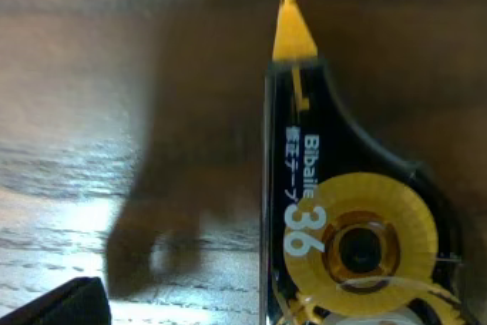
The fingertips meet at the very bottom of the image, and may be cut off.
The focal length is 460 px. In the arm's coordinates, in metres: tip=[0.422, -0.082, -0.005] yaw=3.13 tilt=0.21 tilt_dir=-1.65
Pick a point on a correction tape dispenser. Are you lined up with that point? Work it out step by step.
Correction tape dispenser: pixel (348, 223)
Going straight down, the gripper lands at: (308, 312)
Error right in the picture ≈ 0.007 m
Error up in the picture ≈ 0.023 m
Picture right, in the arm's axes = (cos(yaw), sin(yaw)) = (cos(3.13), sin(3.13)) = (-1.000, 0.012)
Picture up, in the arm's axes = (-sin(yaw), cos(yaw)) = (-0.012, -1.000)
Move = error right × picture right + error up × picture up = 0.007 × (-1.000, 0.012) + 0.023 × (-0.012, -1.000) = (-0.007, -0.023) m
New position = tip + move = (0.422, -0.082) + (-0.007, -0.023) = (0.415, -0.105) m
Length of the move = √((-0.007)² + (-0.023)²) = 0.024 m
Lined up (within 0.02 m)? 0.024 ≥ 0.02, so no
